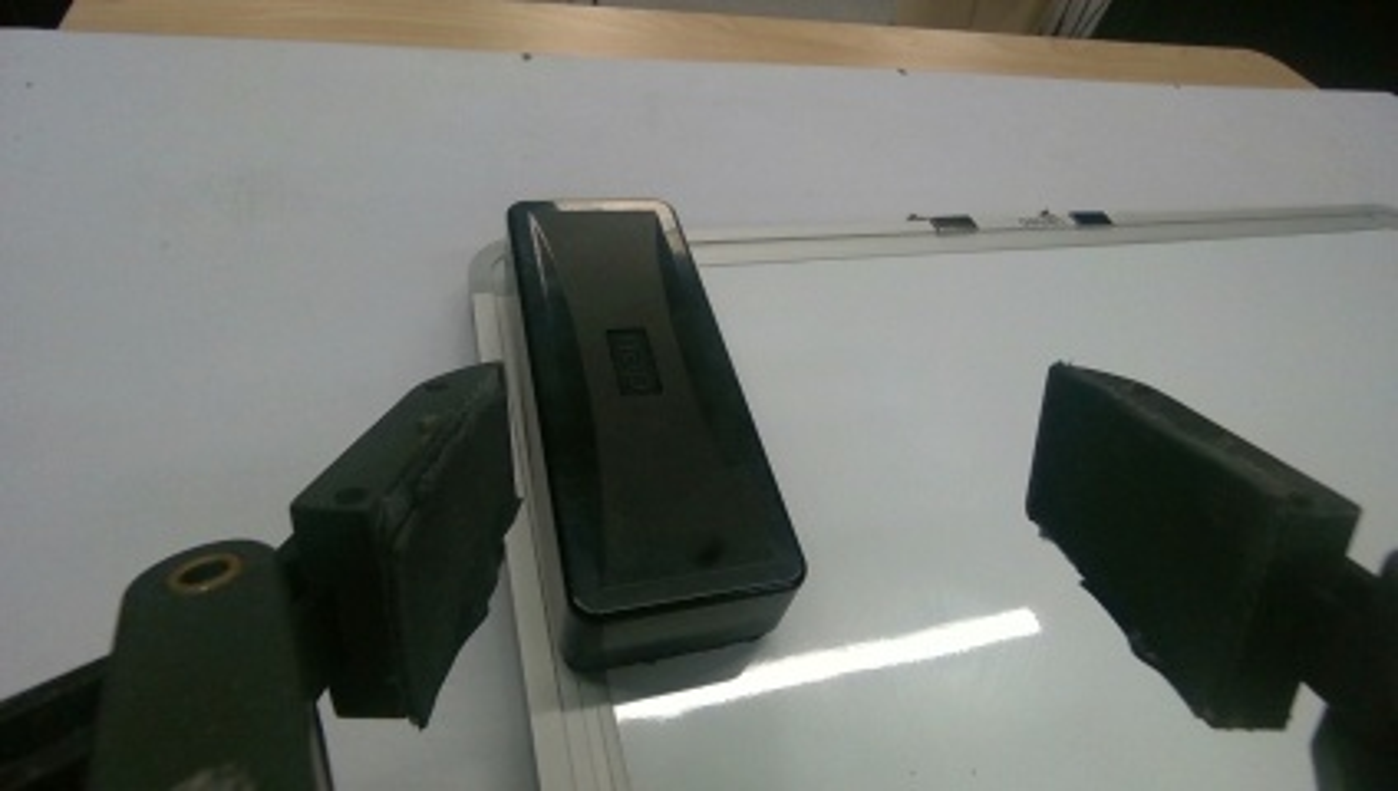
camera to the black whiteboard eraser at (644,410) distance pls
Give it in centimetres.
Approximately 16.6 centimetres.
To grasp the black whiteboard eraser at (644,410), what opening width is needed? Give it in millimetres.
Approximately 48 millimetres.
